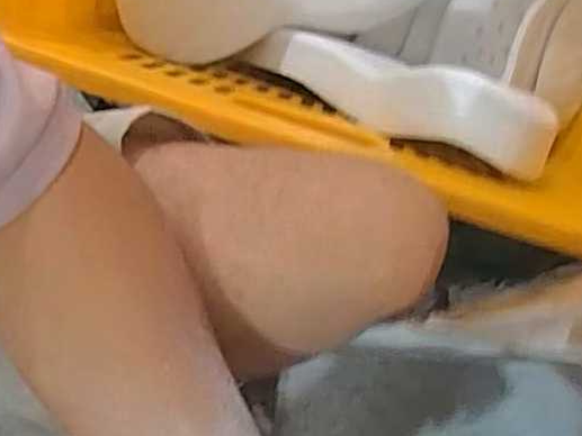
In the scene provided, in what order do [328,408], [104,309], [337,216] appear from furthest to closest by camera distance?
[328,408]
[337,216]
[104,309]

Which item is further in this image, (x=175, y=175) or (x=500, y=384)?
(x=500, y=384)

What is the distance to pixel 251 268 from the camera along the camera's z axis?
1.062 ft

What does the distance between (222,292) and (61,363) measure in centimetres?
8.1

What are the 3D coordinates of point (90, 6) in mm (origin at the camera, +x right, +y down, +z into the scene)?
(-169, -177, 581)

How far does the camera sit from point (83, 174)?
0.28 meters

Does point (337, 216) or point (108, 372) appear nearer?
point (108, 372)

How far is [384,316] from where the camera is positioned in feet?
1.10

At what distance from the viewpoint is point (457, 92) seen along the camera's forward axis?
0.50m

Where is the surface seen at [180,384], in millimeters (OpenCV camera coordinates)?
(-46, 70, 280)

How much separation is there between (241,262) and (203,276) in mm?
20

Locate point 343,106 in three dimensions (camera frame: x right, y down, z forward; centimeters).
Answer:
(4.3, -9.1, 56.8)

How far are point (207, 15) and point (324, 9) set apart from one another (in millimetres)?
104

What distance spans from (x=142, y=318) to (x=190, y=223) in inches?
2.50

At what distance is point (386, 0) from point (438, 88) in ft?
0.47

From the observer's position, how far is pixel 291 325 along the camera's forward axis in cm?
33.1

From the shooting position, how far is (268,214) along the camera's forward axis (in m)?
0.33

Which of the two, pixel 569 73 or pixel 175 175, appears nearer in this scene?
pixel 175 175

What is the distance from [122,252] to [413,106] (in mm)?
313

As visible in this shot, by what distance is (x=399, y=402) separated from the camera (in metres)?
0.56

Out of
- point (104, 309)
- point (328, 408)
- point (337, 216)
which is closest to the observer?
point (104, 309)

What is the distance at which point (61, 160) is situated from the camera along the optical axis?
27.7 cm

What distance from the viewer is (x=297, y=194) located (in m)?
0.33
